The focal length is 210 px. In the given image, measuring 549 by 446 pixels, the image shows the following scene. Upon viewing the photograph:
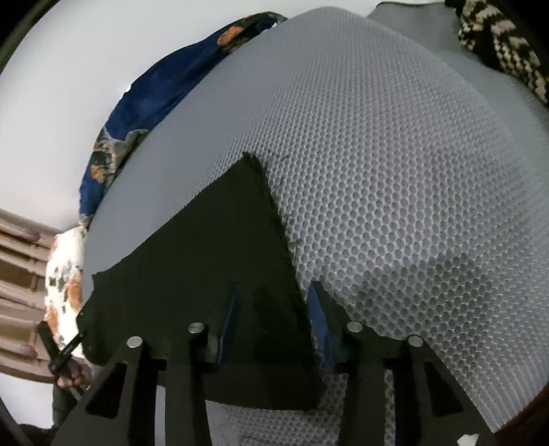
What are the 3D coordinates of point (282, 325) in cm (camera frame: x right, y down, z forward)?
(0.6, 5.8, 12.3)

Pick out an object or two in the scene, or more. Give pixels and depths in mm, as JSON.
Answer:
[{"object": "pants", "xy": [213, 274], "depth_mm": 162}, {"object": "mat", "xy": [394, 172], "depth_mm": 113}]

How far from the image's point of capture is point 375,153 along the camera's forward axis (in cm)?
12.2

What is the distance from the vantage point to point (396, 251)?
105 mm

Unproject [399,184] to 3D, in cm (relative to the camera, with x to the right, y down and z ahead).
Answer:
(7.6, -3.0, 11.1)

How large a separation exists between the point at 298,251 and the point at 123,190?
1.548 feet

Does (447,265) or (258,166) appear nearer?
(447,265)

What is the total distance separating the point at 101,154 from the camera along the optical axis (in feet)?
1.380

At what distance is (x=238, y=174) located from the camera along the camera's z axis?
17.5 centimetres

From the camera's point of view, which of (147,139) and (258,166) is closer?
(258,166)

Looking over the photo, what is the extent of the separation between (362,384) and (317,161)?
0.135 m

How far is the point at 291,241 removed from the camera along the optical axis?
0.138 meters

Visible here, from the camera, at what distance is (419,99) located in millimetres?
109

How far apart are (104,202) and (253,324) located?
67.6 cm

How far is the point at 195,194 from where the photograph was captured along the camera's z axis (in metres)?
0.213

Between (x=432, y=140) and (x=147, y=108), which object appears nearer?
(x=432, y=140)

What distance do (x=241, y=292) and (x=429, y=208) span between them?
134 millimetres

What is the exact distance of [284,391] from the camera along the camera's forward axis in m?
0.109
